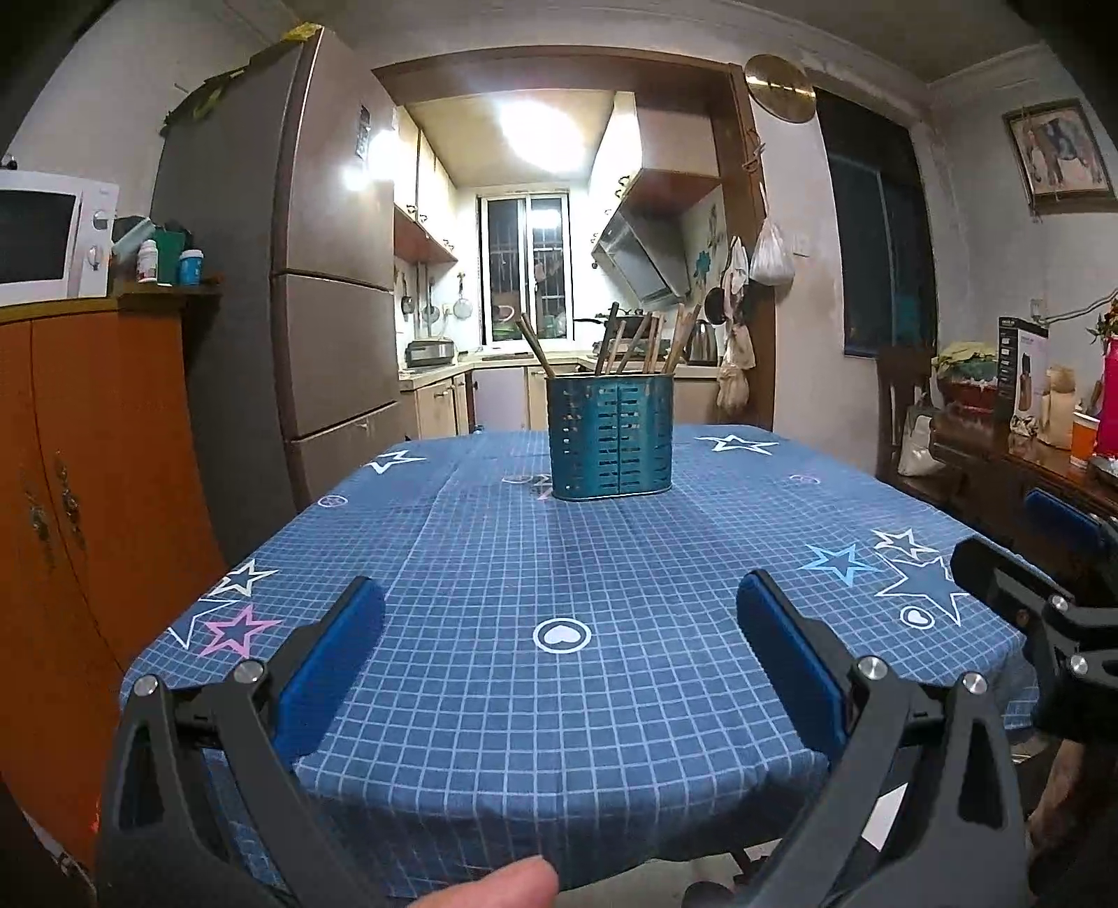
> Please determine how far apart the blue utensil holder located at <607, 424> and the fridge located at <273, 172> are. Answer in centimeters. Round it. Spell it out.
eighty-nine centimetres
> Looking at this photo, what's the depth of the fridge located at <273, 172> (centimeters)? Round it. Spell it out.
sixty centimetres
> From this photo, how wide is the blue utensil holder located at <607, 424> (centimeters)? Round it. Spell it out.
fourteen centimetres
